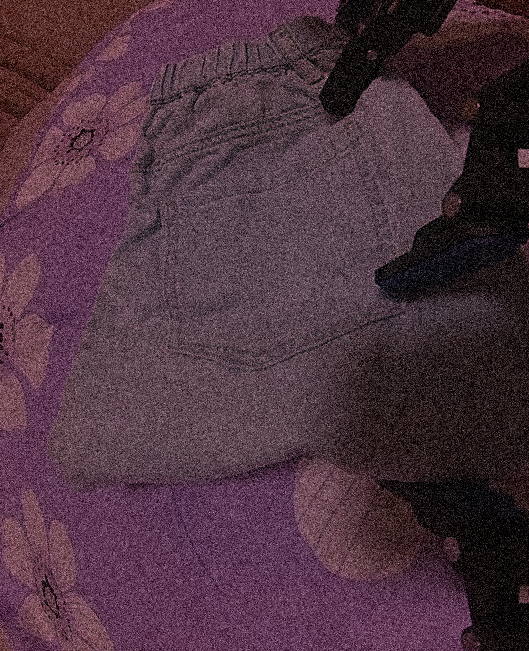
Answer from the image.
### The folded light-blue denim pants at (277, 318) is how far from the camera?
130 mm

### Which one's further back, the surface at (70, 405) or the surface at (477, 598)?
the surface at (70, 405)

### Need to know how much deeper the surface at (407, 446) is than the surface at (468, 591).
31 mm

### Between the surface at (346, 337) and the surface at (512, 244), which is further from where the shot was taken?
the surface at (346, 337)

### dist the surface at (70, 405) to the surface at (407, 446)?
144 mm

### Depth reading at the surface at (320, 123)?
154 mm

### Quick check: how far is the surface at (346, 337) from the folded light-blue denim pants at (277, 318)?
31 mm

